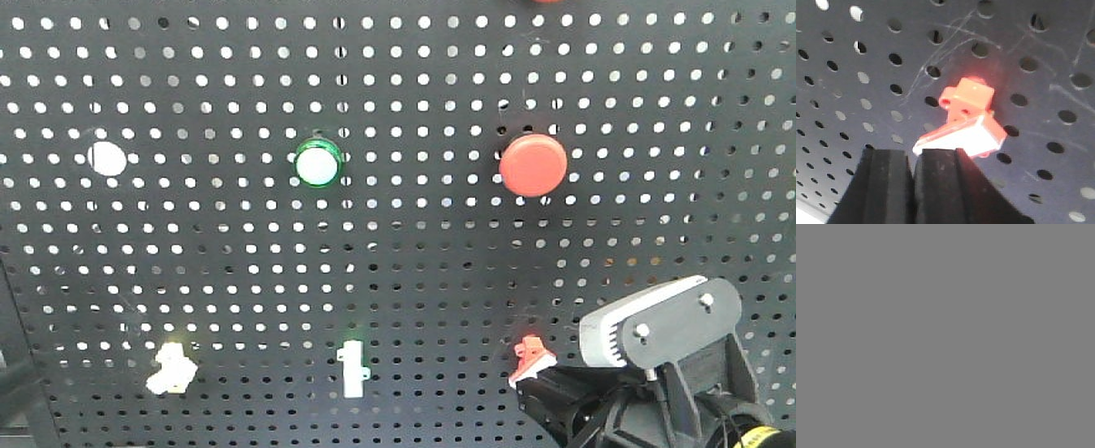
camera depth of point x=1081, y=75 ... 13.9 centimetres.
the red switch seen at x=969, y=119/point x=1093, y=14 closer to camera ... Point x=1093, y=14.
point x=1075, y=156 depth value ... 16.2 centimetres.
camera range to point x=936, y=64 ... 16.1 centimetres.
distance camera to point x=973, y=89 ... 15.6 centimetres.
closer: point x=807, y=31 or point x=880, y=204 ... Point x=880, y=204.
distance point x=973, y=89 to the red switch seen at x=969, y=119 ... 1.2 centimetres.
